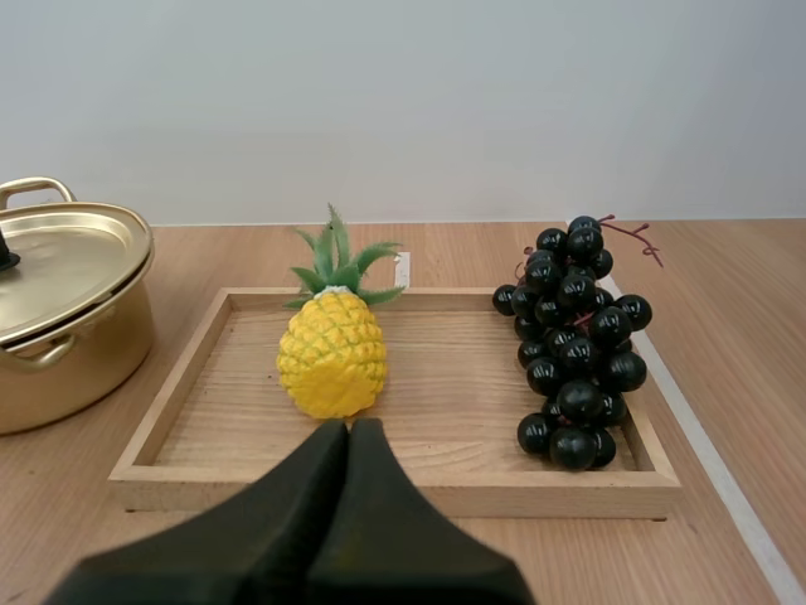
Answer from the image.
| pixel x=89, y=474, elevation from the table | 0.0 inches |
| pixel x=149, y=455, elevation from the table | 0.6 inches |
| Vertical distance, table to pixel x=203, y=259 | 0.0 inches |
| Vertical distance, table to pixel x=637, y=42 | 6.2 inches |
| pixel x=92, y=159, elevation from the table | 2.8 inches |
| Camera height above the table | 8.6 inches |
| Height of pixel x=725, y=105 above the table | 4.2 inches |
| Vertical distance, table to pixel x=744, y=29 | 6.4 inches |
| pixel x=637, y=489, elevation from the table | 0.8 inches |
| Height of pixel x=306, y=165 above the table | 2.3 inches |
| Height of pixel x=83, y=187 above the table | 1.7 inches |
